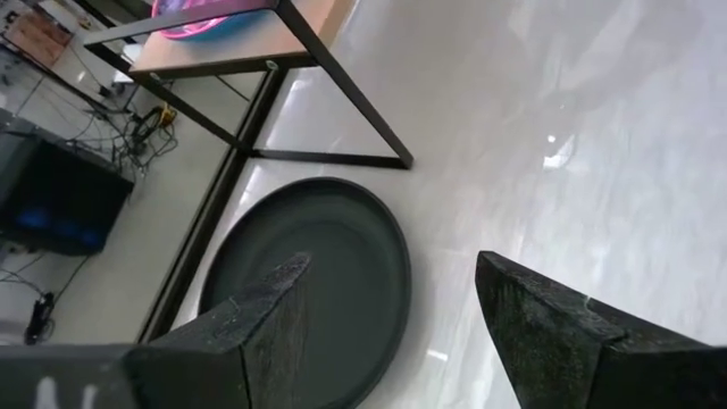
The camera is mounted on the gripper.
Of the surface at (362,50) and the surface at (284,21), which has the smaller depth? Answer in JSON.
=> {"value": "surface at (284,21)"}
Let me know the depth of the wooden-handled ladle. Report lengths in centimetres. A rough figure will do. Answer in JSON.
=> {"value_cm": null}
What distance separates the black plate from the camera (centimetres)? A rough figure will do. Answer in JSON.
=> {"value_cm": 29}
